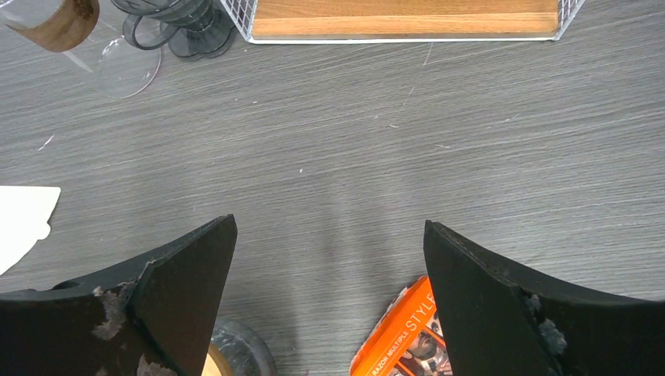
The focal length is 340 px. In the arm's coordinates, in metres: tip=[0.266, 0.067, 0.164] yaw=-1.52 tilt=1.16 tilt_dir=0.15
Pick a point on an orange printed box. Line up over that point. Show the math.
Orange printed box: at (402, 350)
Spot straight below the gripper: (369, 253)
Gap right in the picture ≈ 0.025 m
Gap up in the picture ≈ -0.072 m
Picture right, in the arm's axes = (cos(yaw), sin(yaw)) = (cos(-1.52), sin(-1.52)) = (0.051, -0.999)
Picture up, in the arm's axes = (-sin(yaw), cos(yaw)) = (0.999, 0.051)
Move = gap right × picture right + gap up × picture up = 0.025 × (0.051, -0.999) + (-0.072) × (0.999, 0.051) = (-0.071, -0.029) m
New position = tip + move = (0.266, 0.067) + (-0.071, -0.029) = (0.195, 0.038) m
Distance to move = √((-0.071)² + (-0.029)²) = 0.077 m
Already lined up (within 0.02 m)? 0.077 ≥ 0.02, so no
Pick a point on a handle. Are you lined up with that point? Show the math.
Handle: at (132, 19)
Spot straight below the gripper: (369, 253)
Gap right in the picture ≈ -0.201 m
Gap up in the picture ≈ 0.206 m
Picture right, in the arm's axes = (cos(yaw), sin(yaw)) = (cos(-1.52), sin(-1.52)) = (0.051, -0.999)
Picture up, in the arm's axes = (-sin(yaw), cos(yaw)) = (0.999, 0.051)
Move = gap right × picture right + gap up × picture up = -0.201 × (0.051, -0.999) + 0.206 × (0.999, 0.051) = (0.196, 0.211) m
New position = tip + move = (0.266, 0.067) + (0.196, 0.211) = (0.462, 0.278) m
Distance to move = √(0.196² + 0.211²) = 0.288 m
Lined up (within 0.02 m)? 0.288 ≥ 0.02, so no
